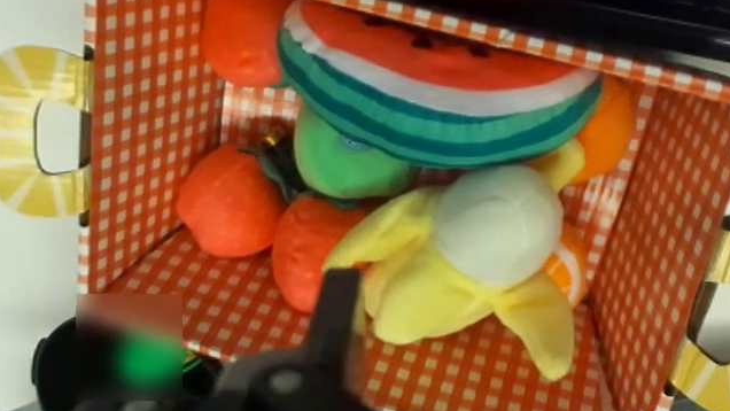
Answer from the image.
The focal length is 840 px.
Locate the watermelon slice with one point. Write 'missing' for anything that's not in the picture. 443,82
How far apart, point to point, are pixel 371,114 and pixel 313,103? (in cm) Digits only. 2.9
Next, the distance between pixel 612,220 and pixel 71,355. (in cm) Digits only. 29.1
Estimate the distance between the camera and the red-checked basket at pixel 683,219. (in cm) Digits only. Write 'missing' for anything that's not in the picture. 33.6
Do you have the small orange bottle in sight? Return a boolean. False
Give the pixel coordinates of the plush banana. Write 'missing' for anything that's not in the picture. 479,278
